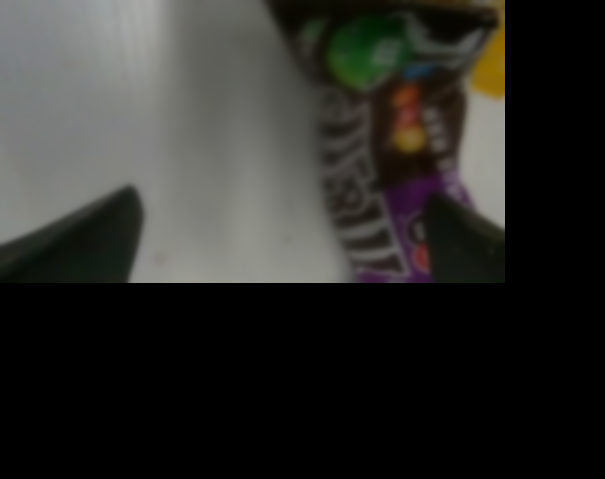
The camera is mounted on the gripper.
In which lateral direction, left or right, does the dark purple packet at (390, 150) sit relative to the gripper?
right
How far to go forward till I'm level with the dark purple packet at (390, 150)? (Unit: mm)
13 millimeters
